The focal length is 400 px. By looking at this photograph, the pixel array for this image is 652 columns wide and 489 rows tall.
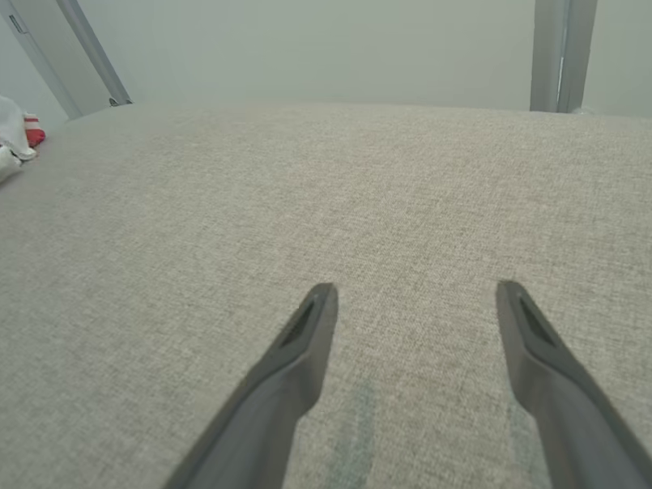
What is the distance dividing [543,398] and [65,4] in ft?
4.03

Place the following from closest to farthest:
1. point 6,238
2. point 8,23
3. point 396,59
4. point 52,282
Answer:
point 52,282 < point 6,238 < point 396,59 < point 8,23

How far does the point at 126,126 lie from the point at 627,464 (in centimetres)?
47.3

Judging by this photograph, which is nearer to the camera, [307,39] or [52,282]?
[52,282]

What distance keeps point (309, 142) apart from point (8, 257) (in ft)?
0.63

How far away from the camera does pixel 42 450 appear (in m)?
0.15

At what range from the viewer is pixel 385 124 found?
296 mm

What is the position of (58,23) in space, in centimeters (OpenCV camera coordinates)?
(-59.4, -49.8, 101.5)

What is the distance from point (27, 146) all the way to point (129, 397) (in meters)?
0.38

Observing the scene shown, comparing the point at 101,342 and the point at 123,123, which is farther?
the point at 123,123

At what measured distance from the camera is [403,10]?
0.57 metres

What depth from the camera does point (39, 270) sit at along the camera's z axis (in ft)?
0.80

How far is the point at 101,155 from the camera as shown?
37.2 cm

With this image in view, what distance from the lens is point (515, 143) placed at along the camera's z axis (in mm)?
228

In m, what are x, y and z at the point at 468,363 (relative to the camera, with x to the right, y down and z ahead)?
(0.045, 0.038, 0.121)

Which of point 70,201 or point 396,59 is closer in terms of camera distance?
point 70,201

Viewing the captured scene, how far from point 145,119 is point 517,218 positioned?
0.40 meters

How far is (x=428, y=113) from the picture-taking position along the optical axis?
0.31 metres

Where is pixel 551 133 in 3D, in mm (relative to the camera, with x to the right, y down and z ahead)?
(141, -71, 233)

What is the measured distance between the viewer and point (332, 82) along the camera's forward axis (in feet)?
2.36

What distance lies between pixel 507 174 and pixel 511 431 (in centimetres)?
13.9

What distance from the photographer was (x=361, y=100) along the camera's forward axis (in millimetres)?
702

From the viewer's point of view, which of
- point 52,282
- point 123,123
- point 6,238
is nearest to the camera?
point 52,282
